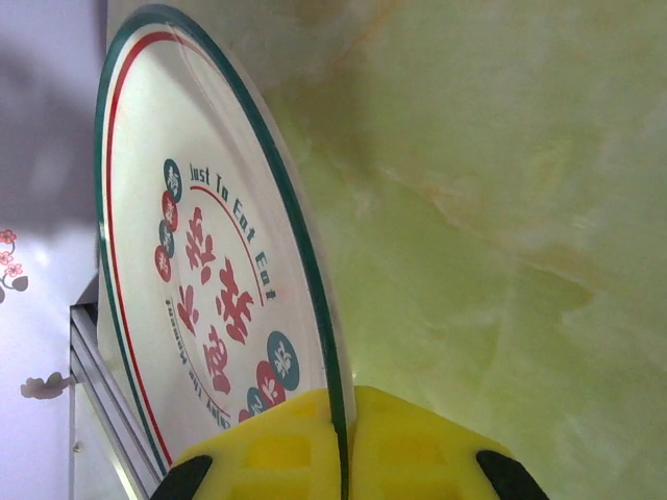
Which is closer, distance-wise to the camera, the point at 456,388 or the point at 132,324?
the point at 456,388

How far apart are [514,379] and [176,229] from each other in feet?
0.463

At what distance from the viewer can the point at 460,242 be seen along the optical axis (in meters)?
0.096

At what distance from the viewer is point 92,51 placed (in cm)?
31.6

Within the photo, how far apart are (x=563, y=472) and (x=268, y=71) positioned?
0.143 meters

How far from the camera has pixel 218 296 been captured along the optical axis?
0.158 meters

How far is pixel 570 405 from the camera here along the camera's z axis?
82mm

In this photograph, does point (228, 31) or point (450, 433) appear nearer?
point (450, 433)

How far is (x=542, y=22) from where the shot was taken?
0.260 ft

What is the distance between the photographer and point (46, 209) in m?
0.337

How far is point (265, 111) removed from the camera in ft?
0.270

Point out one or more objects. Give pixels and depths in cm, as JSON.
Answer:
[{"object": "red-patterned plate", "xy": [199, 271], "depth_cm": 16.6}]

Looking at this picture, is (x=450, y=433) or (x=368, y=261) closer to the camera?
(x=450, y=433)

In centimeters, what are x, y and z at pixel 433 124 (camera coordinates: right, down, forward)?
(2.3, -3.1, 9.8)

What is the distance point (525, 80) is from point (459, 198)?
0.091 ft

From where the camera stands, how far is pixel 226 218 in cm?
14.0

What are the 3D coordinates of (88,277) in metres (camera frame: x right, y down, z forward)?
(-0.236, 0.026, 0.383)

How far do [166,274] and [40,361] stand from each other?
0.299 m
